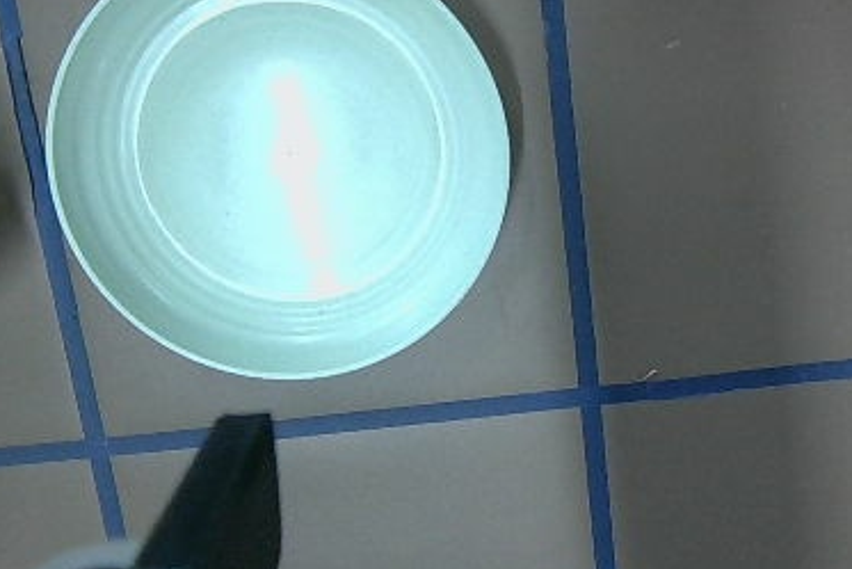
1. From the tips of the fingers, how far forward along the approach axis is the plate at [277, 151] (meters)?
about 0.317 m
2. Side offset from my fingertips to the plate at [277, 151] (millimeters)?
left 126 mm
